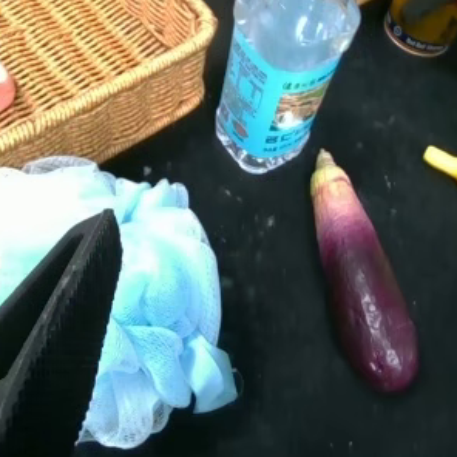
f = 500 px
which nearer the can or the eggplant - The eggplant
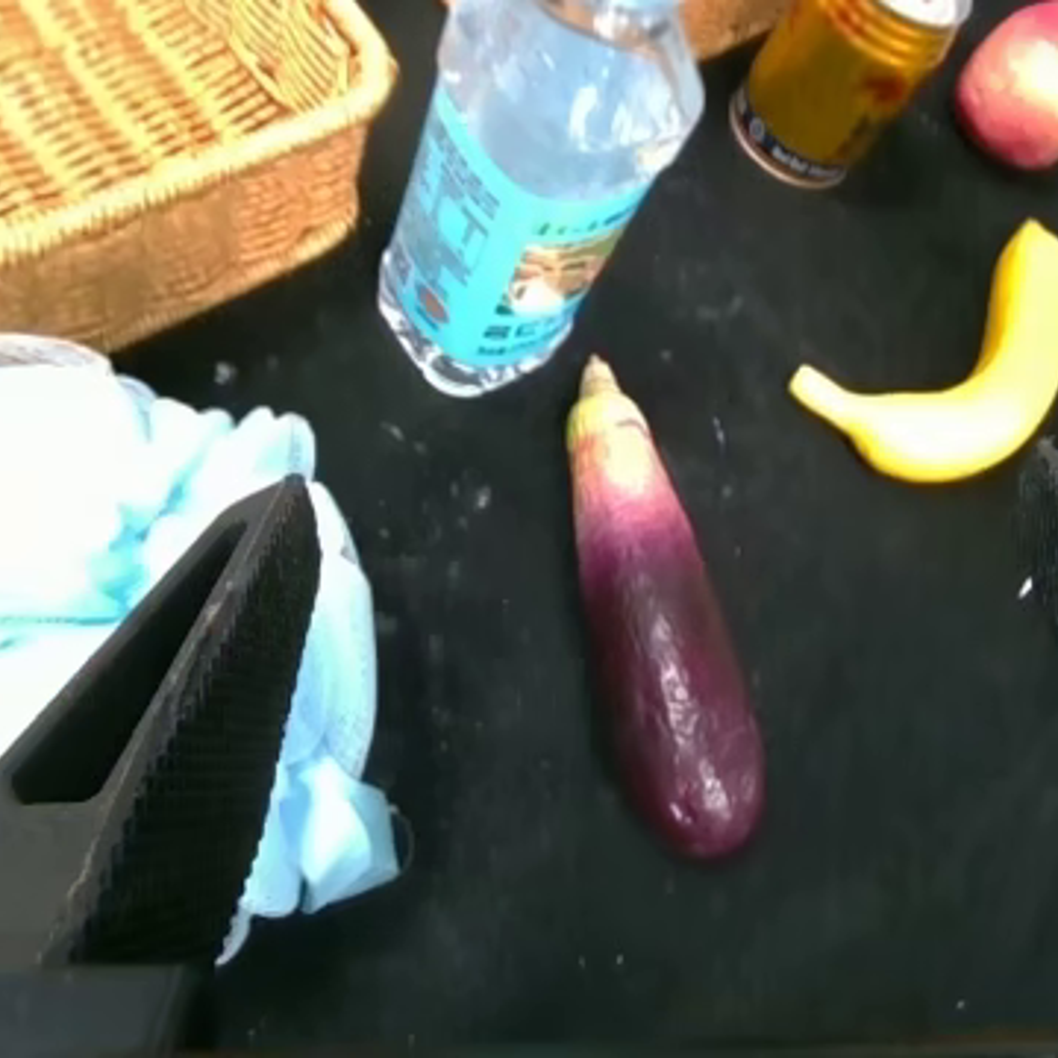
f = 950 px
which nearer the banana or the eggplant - The eggplant
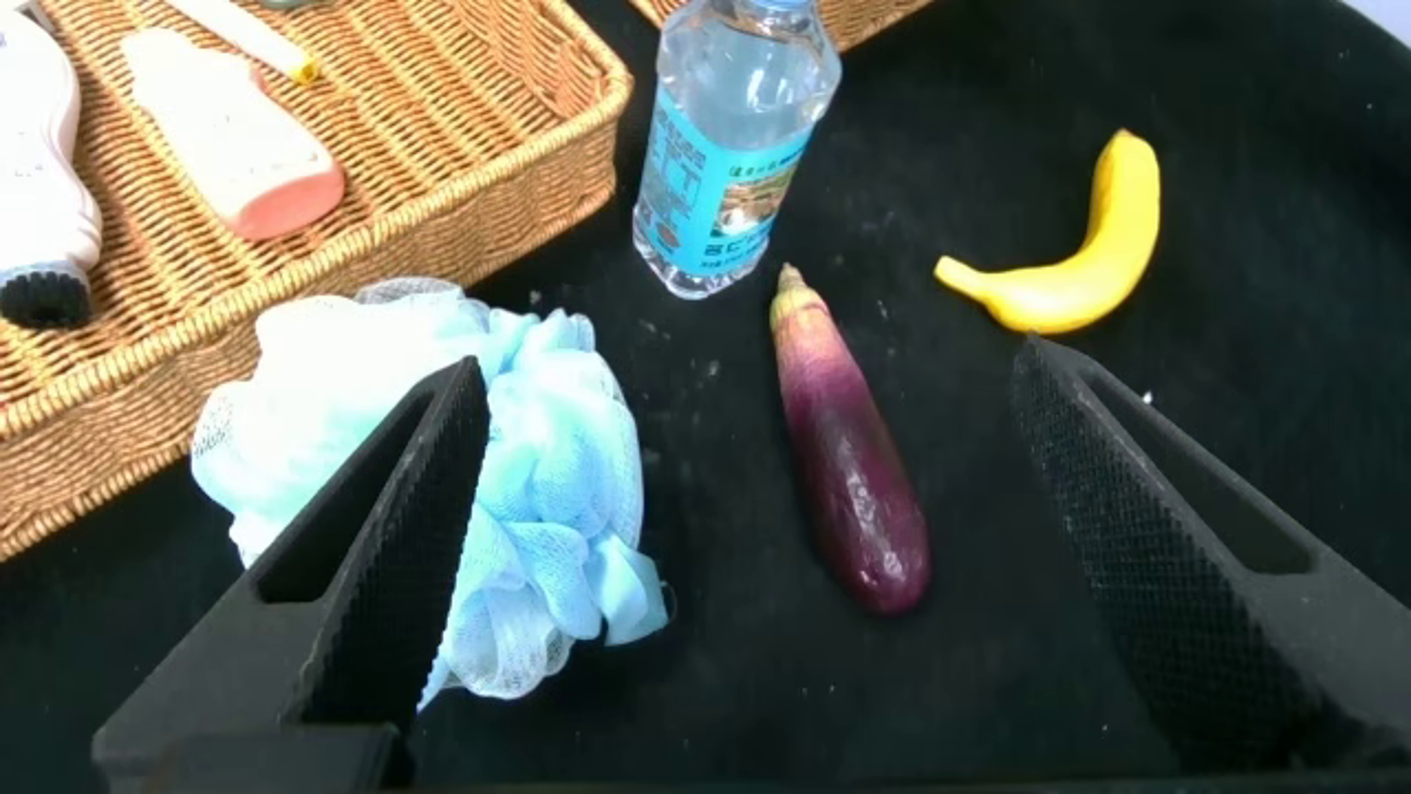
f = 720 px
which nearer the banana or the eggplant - The eggplant
